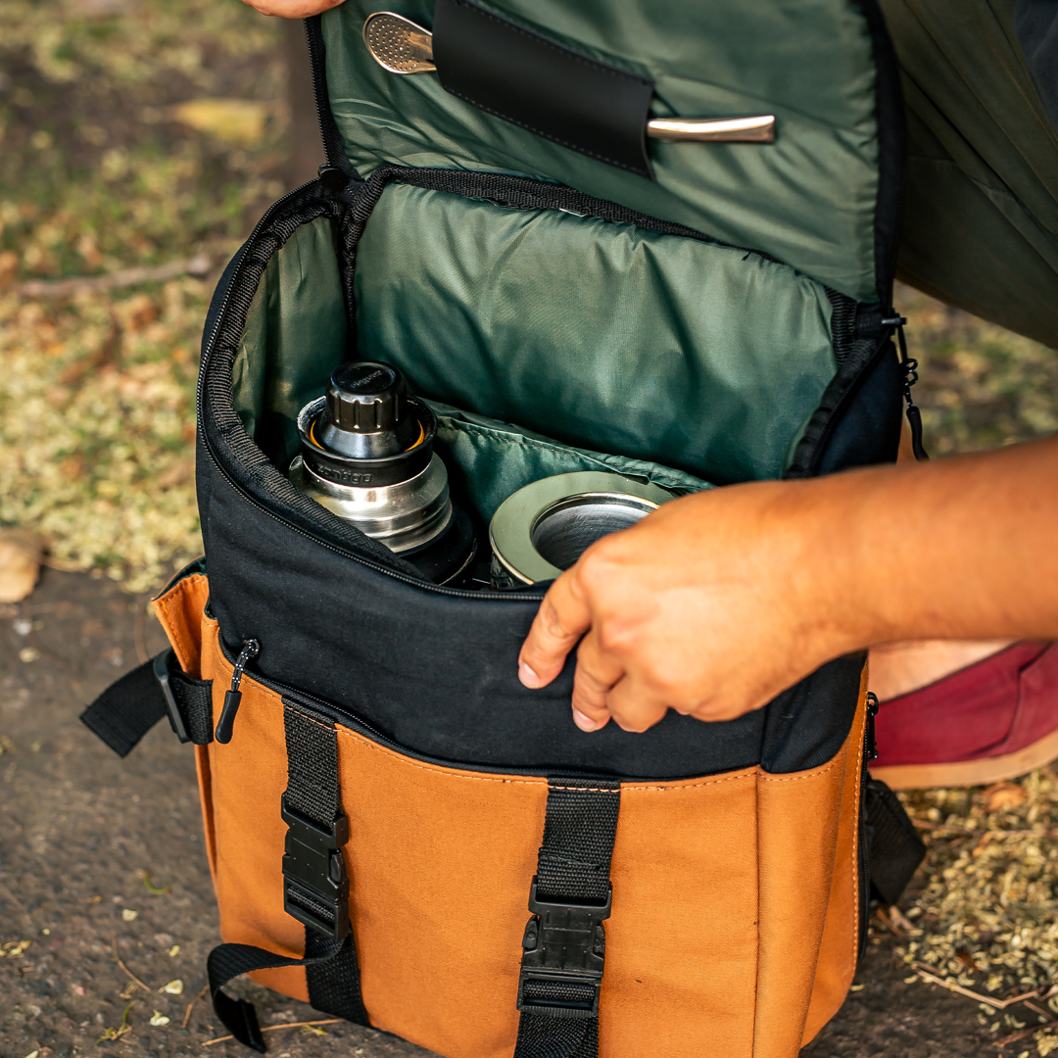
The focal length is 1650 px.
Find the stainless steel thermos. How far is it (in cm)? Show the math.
Pixel: (383, 468)
Edge pixels: (330, 378), (455, 579)
Apparent span = sqrt((455 - 330)^2 + (579 - 378)^2) = 237 px
True span ≈ 12.5 cm
Distance = focal length * true span / apparent span = 1650 * 12.5 / 237 = 87.0 cm
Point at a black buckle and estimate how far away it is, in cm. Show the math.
Pixel: (316, 874)
Edge pixels: (285, 794), (327, 937)
Apparent span = sqrt((327 - 285)^2 + (937 - 794)^2) = 149 px
True span ≈ 7.4 cm
Distance = focal length * true span / apparent span = 1650 * 7.4 / 149 = 81.9 cm
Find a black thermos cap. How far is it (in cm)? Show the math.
Pixel: (366, 411)
Edge pixels: (358, 360), (373, 458)
Apparent span = sqrt((373 - 358)^2 + (458 - 360)^2) = 99 px
True span ≈ 5.2 cm
Distance = focal length * true span / apparent span = 1650 * 5.2 / 99 = 86.7 cm
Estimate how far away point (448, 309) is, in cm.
96.6
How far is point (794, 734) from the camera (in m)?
0.767
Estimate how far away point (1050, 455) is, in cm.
66.5
